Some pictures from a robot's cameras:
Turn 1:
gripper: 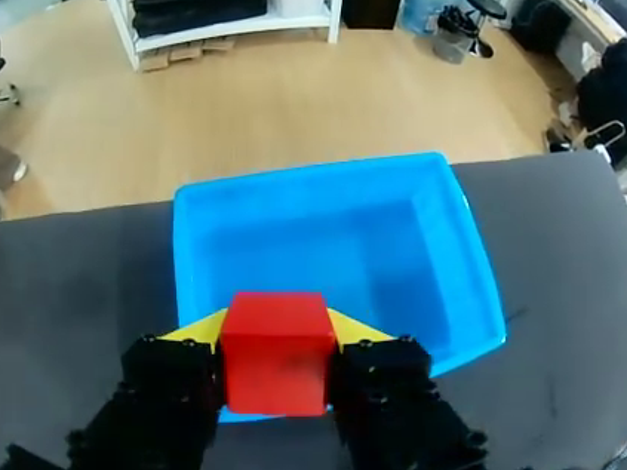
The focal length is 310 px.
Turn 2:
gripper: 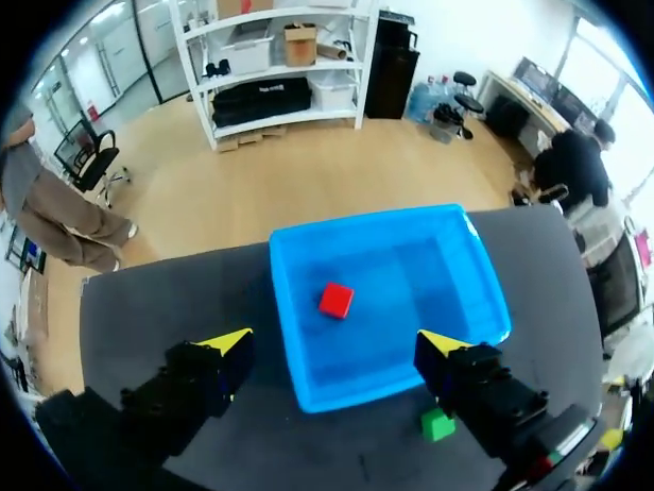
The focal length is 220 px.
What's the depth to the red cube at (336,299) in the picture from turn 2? 219 mm
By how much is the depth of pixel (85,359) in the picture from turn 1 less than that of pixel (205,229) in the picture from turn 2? 902 mm
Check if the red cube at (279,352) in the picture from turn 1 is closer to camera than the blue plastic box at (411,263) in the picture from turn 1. Yes
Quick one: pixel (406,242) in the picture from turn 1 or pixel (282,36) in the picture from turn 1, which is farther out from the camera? Pixel (282,36) in the picture from turn 1
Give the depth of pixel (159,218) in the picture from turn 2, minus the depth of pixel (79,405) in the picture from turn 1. 952 mm
